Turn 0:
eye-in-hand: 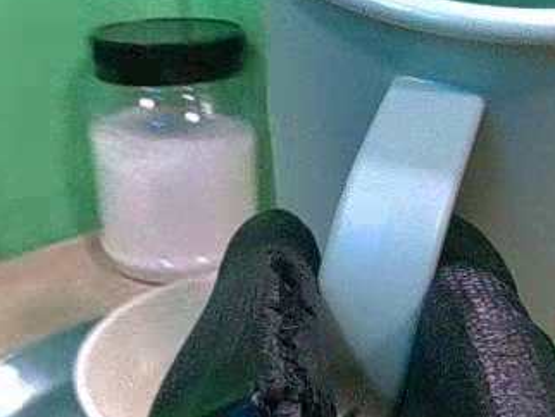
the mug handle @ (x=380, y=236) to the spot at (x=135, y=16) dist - 45 centimeters
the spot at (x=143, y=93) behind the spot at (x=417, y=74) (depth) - 32 centimeters
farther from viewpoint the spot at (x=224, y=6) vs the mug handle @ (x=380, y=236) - The spot at (x=224, y=6)
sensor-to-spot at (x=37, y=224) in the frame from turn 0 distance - 48 centimeters
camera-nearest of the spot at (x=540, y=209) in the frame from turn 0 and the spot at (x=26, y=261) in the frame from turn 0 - The spot at (x=540, y=209) in the frame from turn 0
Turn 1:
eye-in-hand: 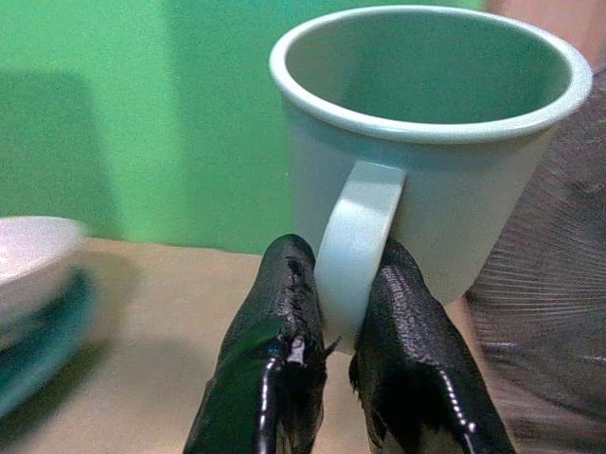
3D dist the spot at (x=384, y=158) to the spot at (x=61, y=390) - 27 centimeters
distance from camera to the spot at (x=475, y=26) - 13 centimeters
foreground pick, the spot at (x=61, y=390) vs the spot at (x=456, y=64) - The spot at (x=456, y=64)
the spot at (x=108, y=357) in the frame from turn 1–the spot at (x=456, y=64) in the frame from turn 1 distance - 28 centimeters
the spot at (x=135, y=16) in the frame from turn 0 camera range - 49 centimeters
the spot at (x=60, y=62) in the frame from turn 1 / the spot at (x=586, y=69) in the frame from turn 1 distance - 41 centimeters
